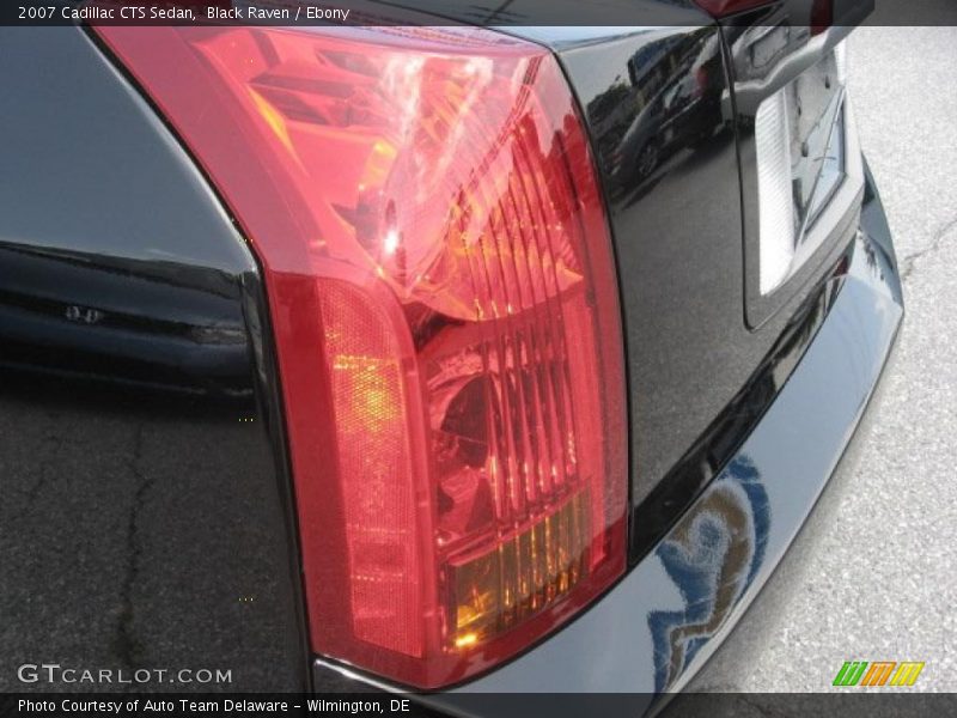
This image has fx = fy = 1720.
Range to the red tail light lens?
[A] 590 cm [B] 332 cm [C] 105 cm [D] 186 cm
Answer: [C]
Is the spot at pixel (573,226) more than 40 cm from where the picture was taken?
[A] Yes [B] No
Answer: [A]
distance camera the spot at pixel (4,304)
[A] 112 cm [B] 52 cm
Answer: [A]
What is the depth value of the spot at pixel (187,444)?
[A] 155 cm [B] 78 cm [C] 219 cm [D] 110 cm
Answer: [D]
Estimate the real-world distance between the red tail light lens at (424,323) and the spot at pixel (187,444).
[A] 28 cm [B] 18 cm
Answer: [B]
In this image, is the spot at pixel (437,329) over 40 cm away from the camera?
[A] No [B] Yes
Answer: [B]
